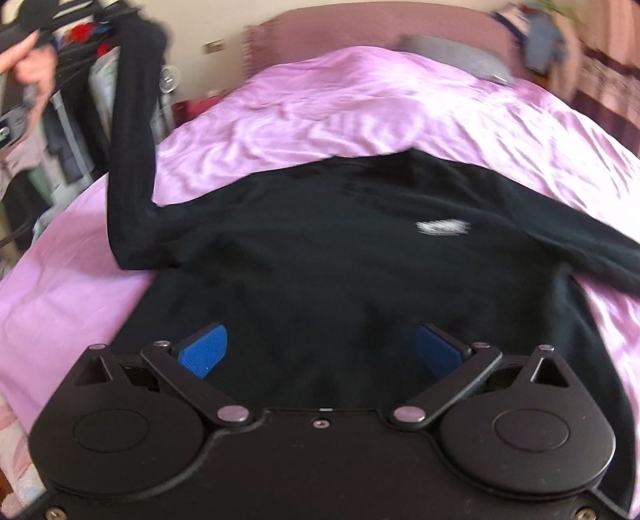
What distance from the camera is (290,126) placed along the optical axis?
2.646ft

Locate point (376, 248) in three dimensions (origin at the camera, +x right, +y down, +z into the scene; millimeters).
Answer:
(67, -13, 357)

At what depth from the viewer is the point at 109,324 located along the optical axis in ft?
1.04

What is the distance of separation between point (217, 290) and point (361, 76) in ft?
4.04

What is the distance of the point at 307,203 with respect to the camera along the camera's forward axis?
1.475ft

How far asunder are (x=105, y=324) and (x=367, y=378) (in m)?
0.34

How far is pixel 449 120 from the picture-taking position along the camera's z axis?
2.205 feet

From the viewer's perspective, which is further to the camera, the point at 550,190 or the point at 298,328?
the point at 550,190

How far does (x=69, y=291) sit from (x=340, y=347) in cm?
43.5

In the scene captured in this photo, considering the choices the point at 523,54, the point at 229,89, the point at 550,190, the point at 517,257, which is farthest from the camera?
the point at 229,89

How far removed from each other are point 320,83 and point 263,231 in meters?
1.17

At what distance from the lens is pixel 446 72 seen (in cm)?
123.2

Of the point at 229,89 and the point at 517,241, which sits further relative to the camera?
the point at 229,89

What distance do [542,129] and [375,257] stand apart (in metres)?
0.81

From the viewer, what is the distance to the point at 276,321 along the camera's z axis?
29.7 centimetres

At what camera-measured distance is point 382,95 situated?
100.9 cm

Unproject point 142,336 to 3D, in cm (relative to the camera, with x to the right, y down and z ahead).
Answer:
(-20.2, 8.8, 28.6)

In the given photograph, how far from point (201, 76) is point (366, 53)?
1.52m

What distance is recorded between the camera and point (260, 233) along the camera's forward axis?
0.40m

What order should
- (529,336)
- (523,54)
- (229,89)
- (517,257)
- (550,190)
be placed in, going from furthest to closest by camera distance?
(229,89), (523,54), (550,190), (517,257), (529,336)

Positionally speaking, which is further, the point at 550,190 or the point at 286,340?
the point at 550,190

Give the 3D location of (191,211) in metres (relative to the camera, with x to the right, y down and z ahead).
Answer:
(-0.223, -0.083, 0.478)

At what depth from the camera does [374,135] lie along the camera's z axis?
64.5 centimetres
